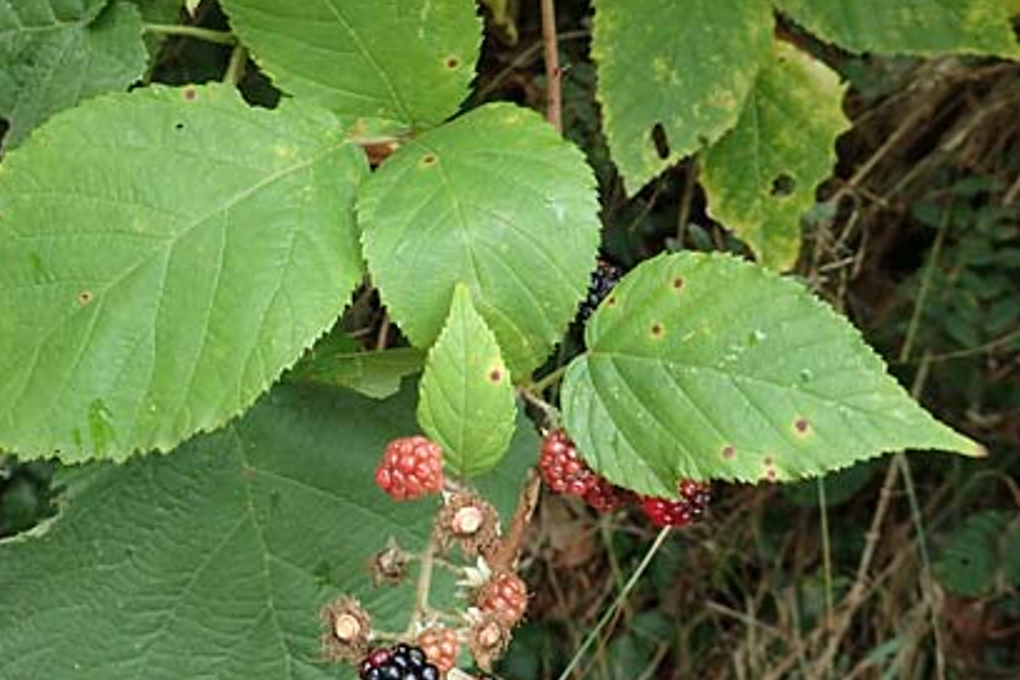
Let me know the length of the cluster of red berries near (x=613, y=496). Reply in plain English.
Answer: I'd say 3.6cm.
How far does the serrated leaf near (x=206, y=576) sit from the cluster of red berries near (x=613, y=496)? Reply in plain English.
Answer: approx 12.7cm
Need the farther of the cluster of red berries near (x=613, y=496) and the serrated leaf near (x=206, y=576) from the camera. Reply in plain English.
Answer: The serrated leaf is deeper.
